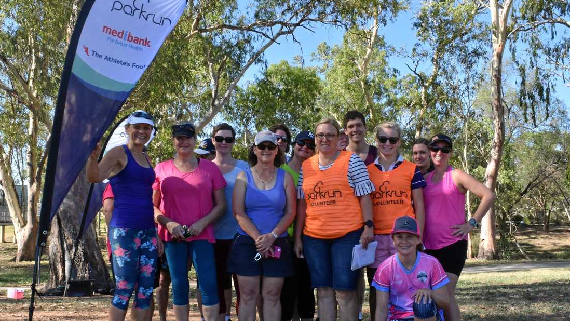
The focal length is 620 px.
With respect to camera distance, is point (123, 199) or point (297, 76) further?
point (297, 76)

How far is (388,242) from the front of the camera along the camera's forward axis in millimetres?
4584

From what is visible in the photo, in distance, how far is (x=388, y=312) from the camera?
4.07 metres

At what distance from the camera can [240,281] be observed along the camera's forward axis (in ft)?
15.3

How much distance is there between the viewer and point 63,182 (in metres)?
4.13

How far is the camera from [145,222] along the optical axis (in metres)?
4.35

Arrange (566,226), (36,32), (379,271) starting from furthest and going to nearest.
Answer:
(566,226) > (36,32) > (379,271)

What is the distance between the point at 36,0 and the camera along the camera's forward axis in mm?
14259

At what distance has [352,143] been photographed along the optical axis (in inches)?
205

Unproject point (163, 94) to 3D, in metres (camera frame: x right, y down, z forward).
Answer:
(-2.94, -1.59, 15.01)

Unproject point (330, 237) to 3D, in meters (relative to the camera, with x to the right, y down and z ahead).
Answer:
(0.33, 0.55, 4.50)

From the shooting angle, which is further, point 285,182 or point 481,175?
point 481,175

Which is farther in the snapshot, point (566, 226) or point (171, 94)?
point (566, 226)

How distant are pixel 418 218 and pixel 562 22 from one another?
20.5 meters

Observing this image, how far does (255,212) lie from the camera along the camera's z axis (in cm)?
473

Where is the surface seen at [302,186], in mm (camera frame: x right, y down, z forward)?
(135, 194, 4688)

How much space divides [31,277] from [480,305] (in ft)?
34.7

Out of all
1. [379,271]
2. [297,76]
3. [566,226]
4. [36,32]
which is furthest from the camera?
[566,226]

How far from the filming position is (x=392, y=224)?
4.58 meters

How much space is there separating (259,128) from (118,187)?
68.5 feet

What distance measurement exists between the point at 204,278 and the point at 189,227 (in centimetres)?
41

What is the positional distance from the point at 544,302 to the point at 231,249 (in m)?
4.36

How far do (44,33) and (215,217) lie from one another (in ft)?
35.8
